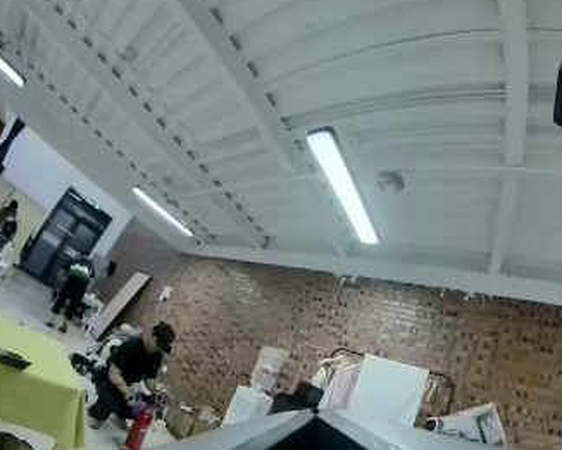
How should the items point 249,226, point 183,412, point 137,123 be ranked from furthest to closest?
1. point 249,226
2. point 137,123
3. point 183,412

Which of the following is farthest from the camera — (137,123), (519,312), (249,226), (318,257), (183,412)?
(249,226)

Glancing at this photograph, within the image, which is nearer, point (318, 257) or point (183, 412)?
point (183, 412)

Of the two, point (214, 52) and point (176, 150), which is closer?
point (214, 52)

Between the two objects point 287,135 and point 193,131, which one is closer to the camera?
point 287,135

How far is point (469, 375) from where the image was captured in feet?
5.293

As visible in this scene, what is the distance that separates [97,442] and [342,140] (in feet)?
10.255

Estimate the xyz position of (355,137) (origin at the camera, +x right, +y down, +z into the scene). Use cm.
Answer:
(57.9, -71.4, 203.6)

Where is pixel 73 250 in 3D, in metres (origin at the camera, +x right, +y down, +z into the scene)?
(-6.361, 0.518, 7.026)

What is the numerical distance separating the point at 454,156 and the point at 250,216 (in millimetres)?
2762

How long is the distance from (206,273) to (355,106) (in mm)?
3680

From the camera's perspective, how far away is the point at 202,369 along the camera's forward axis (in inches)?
125.11

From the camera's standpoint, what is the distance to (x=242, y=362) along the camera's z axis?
2922mm

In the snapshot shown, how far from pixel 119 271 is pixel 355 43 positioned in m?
7.843

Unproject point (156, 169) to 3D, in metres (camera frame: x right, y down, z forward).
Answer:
(-1.880, -0.873, 3.883)

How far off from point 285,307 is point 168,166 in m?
2.535

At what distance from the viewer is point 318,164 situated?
2.464m

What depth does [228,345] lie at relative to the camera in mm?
3214

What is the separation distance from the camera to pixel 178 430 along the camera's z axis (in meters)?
2.085

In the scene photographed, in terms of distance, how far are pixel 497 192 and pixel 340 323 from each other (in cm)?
195.3

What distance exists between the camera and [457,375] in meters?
1.669

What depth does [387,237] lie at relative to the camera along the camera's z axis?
111.17 inches

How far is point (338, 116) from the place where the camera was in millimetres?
1966
